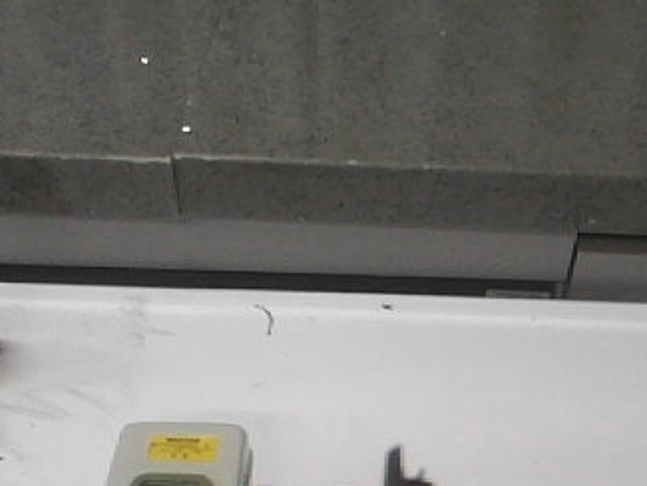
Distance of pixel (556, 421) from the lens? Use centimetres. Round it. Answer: approximately 50 centimetres
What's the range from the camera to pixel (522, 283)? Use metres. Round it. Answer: approximately 0.57 metres
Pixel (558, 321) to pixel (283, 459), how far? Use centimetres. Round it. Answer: approximately 18 centimetres
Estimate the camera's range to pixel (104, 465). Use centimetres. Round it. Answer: approximately 47 centimetres
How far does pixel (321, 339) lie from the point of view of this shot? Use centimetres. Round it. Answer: approximately 54 centimetres
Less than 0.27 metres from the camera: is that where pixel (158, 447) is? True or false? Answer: false
